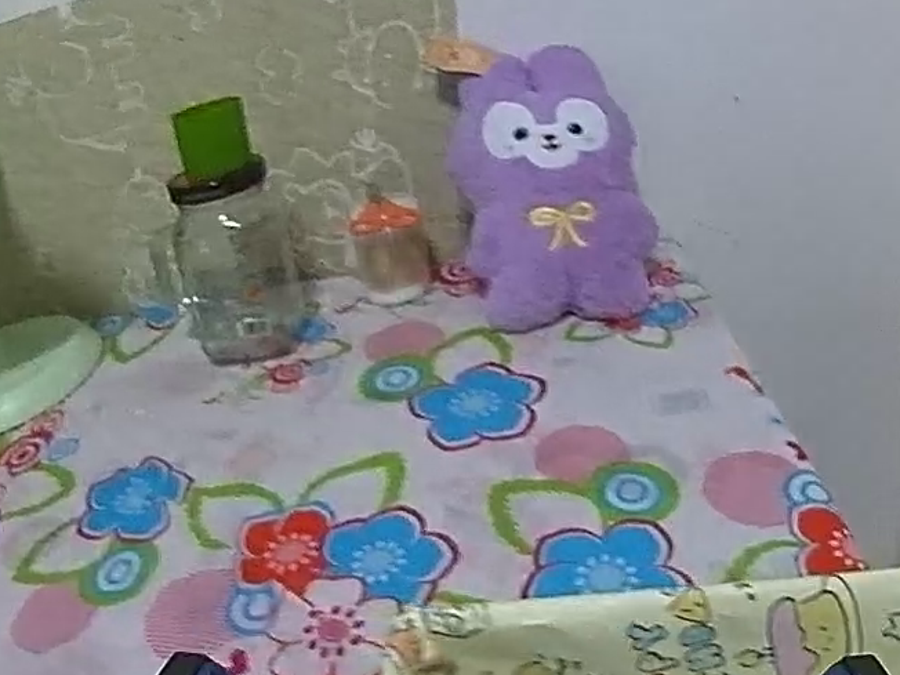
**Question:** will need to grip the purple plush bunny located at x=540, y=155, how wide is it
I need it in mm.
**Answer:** Best guess: 117 mm.

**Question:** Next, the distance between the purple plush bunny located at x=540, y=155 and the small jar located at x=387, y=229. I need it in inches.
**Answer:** Roughly 4.8 in.

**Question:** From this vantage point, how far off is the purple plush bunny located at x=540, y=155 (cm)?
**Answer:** I'd say 57.2 cm.

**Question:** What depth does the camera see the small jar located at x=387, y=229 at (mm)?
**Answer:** 595 mm or so.

